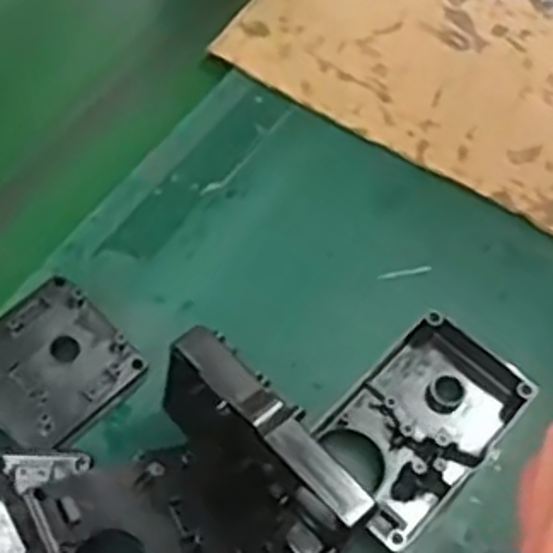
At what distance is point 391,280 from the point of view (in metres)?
0.468

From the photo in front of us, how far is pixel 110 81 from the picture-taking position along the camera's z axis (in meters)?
0.544

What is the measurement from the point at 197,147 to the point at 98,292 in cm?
9.8

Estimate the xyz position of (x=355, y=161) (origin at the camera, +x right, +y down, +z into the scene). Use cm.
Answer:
(4.1, -6.0, 50.1)

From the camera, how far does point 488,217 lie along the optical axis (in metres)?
0.492

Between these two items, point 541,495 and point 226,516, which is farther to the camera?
point 226,516

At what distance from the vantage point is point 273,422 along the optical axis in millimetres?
354

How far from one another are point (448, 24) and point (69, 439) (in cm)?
32.6

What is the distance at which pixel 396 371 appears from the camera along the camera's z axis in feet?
1.408

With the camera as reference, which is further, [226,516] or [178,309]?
[178,309]

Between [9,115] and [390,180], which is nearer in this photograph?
[390,180]

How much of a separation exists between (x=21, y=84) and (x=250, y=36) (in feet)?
0.456

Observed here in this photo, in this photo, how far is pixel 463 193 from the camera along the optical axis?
496 mm

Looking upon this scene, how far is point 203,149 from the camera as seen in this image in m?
0.490

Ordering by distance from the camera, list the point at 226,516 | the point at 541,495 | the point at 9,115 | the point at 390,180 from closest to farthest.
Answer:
the point at 541,495, the point at 226,516, the point at 390,180, the point at 9,115

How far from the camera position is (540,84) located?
540 mm

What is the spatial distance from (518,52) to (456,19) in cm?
4.0

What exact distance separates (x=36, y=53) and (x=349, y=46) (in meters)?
0.183

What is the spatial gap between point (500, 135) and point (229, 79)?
0.485 ft

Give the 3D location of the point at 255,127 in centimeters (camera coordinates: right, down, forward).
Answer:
(-1.2, -7.8, 50.1)

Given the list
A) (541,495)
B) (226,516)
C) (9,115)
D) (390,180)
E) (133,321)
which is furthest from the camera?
(9,115)

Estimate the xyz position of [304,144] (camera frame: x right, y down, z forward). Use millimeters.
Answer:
(14, -69, 502)

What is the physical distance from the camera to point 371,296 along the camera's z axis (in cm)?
46.3
